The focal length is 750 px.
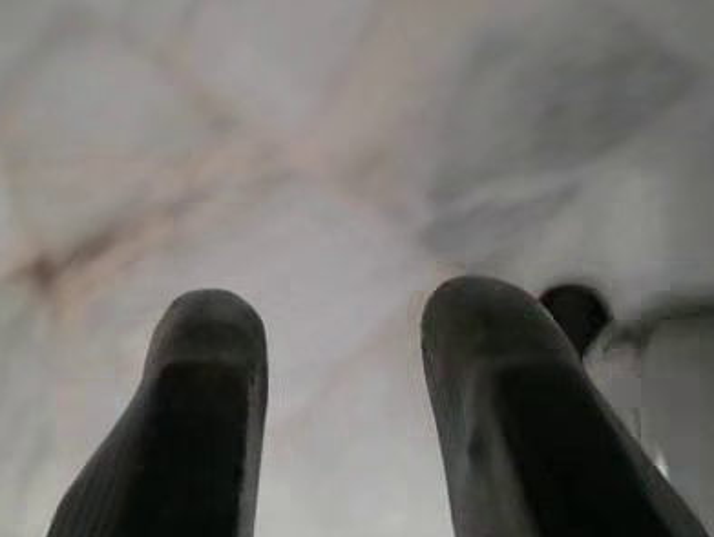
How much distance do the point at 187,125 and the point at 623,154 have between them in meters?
0.368

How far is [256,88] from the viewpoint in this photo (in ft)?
2.126

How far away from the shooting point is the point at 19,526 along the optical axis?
69.1 centimetres

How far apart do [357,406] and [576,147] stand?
0.285m

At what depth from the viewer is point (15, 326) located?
0.675 meters

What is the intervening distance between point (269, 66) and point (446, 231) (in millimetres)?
208

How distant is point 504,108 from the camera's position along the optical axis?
634mm

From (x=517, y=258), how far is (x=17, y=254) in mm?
452

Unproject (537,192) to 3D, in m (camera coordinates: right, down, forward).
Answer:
(0.148, -0.062, 0.635)

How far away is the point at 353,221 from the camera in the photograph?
64.7cm

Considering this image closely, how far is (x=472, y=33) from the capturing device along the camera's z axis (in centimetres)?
63.4

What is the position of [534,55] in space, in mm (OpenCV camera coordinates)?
(144, -174, 631)

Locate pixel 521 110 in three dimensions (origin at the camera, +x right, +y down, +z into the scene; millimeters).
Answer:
(134, -130, 633)

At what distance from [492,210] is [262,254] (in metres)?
0.200

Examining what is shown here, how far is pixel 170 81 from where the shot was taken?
25.77 inches

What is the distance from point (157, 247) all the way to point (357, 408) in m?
0.227

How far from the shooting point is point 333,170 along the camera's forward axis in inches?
25.46

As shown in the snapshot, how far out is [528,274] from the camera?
638mm
